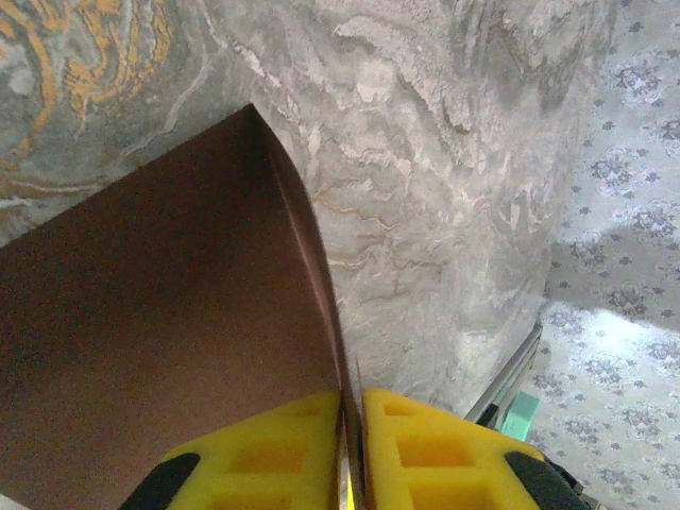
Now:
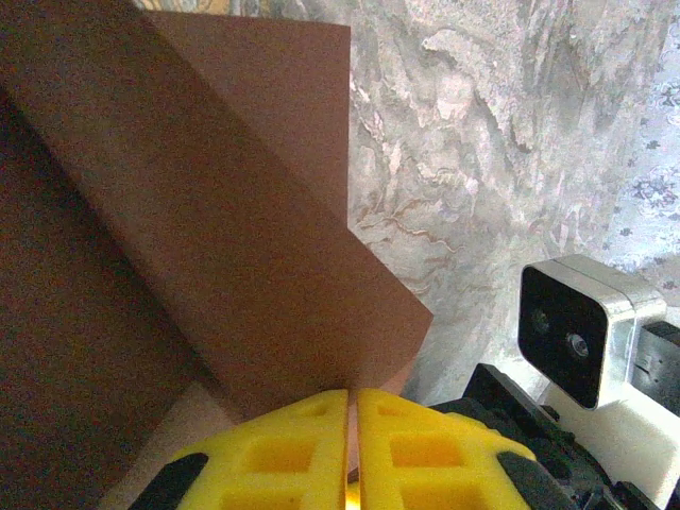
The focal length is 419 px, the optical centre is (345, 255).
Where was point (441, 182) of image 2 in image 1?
[368, 162]
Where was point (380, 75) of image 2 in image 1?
[291, 61]
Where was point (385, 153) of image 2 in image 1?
[302, 135]
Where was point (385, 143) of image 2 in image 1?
[301, 126]
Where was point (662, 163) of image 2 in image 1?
[617, 143]
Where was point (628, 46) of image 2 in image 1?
[572, 29]
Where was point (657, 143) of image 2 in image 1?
[612, 124]
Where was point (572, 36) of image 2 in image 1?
[506, 21]
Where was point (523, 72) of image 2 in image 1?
[452, 56]
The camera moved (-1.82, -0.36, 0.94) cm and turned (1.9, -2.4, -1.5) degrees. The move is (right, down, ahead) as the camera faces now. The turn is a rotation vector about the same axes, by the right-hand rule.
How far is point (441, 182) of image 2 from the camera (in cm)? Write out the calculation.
Match in image 1: (368, 162)
Lens distortion: small
With the camera's turn undone = (368, 162) rotated by (-1.9, 2.4, 1.5) degrees = (388, 177)
Shift in x = 388 - 441 = -53 px
Pixels from centre = 388 - 345 = 43 px
Depth = (focal length * move right - pixels from centre * move ahead) / shift = (419 * (-1.82) - 43 * 0.94) / (-53) = (-762.58 - 40.42) / (-53) = -803 / (-53) = 15.2 cm
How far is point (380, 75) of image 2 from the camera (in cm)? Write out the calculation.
Match in image 1: (291, 61)
Lens distortion: small
With the camera's turn undone = (291, 61) rotated by (-1.9, 2.4, 1.5) degrees = (314, 77)
Shift in x = 314 - 380 = -66 px
Pixels from centre = 314 - 345 = -31 px
Depth = (focal length * move right - pixels from centre * move ahead) / shift = (419 * (-1.82) - (-31) * 0.94) / (-66) = (-762.58 - (-29.14)) / (-66) = -733.44 / (-66) = 11.1 cm
